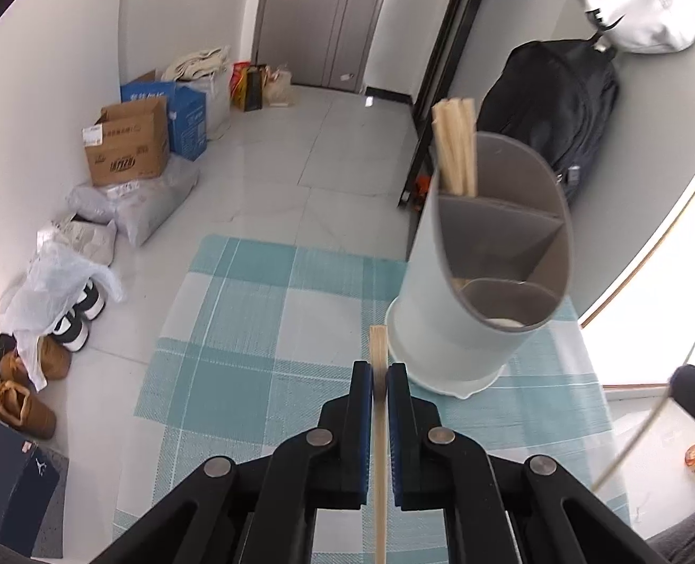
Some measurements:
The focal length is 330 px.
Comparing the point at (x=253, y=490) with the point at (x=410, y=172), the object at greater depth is the point at (x=410, y=172).
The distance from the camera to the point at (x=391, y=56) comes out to 191.1 cm.
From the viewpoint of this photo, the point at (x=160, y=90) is 86.0 cm away.
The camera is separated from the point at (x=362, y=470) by 6.6 cm.
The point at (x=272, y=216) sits 102.5 cm from the camera.
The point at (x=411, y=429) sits 7.8 cm from the camera.
